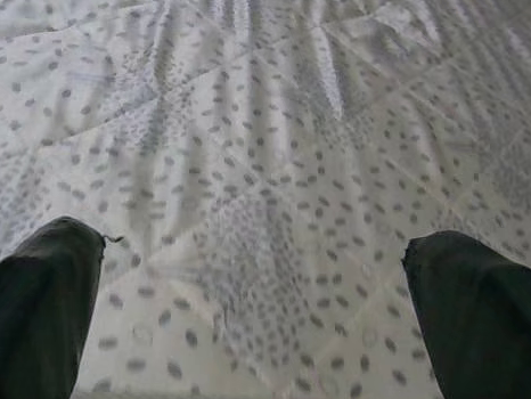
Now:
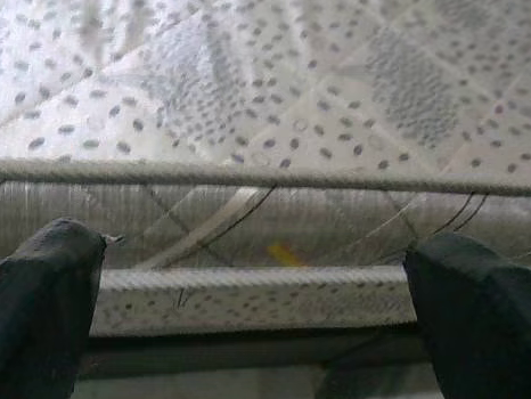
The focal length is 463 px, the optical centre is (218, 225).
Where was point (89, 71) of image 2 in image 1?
[137, 259]
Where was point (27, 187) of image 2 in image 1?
out of view
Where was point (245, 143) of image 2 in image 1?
[311, 362]
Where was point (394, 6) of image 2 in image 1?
[455, 185]
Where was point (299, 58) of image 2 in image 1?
[364, 248]
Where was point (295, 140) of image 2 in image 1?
[365, 358]
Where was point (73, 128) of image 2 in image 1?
[116, 340]
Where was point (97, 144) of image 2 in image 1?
[143, 365]
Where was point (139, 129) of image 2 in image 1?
[193, 344]
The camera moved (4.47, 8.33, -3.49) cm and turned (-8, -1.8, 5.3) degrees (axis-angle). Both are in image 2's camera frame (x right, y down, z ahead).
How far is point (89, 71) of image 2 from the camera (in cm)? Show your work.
Match in image 1: (137, 259)
Lens distortion: small
Corrected for the turn = (137, 259) rotated by (8, 1.8, -5.3) degrees = (153, 201)
Shift in y = 201 − 71 = 130 px
Pixels from centre = 201 − 225 = -24 px
Depth = (focal length × move down − pixels from centre × move ahead) ÷ shift = (463 × 8.33 − (-24) × (-3.49)) ÷ 130 = (3856.79 − 83.76) ÷ 130 = 3773.03 ÷ 130 = 29.0 cm
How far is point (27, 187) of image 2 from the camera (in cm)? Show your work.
Match in image 1: out of view, so can't triangulate
Depth by eye ≈ 24.3 cm
